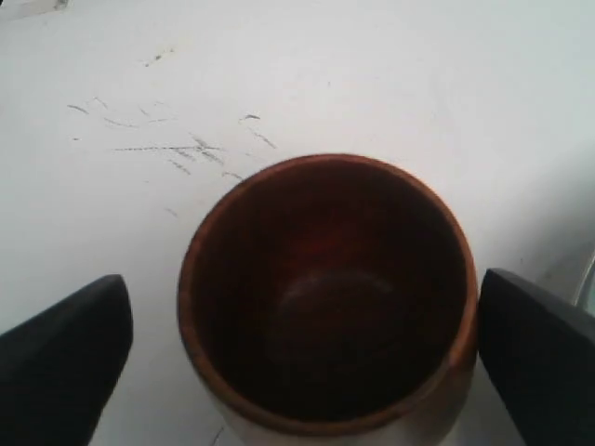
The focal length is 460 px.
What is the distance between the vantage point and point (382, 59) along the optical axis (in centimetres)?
25.7

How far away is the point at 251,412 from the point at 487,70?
0.711 ft

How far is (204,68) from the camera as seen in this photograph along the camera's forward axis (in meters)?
0.278

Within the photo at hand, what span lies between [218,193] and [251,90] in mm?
72

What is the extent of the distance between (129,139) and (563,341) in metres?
0.228

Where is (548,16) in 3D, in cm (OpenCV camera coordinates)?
(14.0, -10.4, 25.6)

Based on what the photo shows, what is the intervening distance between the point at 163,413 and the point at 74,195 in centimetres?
12.3

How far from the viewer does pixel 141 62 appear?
29.1 cm

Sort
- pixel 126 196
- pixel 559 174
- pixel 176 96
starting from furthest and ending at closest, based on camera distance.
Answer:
pixel 176 96 > pixel 126 196 > pixel 559 174

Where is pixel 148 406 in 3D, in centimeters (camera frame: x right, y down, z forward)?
(-5.4, 7.4, 16.9)

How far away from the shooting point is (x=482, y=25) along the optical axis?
0.854 ft

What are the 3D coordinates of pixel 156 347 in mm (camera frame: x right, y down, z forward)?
(-55, 56, 181)

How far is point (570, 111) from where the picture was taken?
216 mm

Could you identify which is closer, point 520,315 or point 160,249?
point 520,315

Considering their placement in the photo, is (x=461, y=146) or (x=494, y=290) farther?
(x=461, y=146)

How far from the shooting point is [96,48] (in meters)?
0.307

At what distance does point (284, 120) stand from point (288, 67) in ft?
0.140

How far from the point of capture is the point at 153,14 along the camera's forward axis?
32.1 centimetres

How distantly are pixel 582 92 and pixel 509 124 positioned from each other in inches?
1.61

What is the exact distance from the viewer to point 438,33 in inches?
10.32

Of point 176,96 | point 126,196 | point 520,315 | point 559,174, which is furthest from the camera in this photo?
point 176,96

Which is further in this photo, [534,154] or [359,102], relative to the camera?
[359,102]

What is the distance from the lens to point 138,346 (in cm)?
18.2
